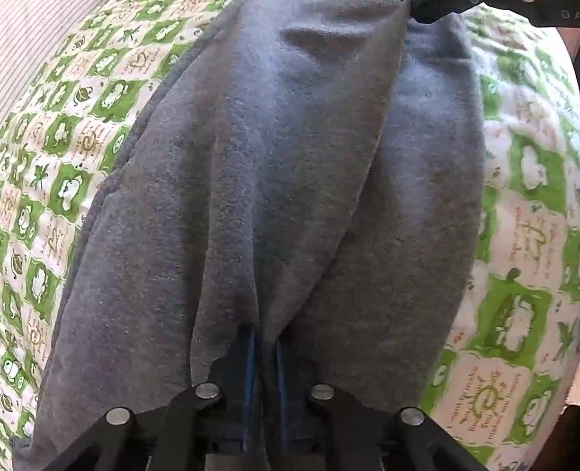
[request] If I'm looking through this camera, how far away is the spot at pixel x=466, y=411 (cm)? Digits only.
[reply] 10
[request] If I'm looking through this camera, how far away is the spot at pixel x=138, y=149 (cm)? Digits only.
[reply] 14
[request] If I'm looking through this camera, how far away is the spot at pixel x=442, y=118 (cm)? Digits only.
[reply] 12
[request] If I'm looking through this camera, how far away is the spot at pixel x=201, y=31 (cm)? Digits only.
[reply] 18
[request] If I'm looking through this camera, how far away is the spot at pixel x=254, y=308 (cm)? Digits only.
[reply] 11
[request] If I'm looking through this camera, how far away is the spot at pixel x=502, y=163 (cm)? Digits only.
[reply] 12
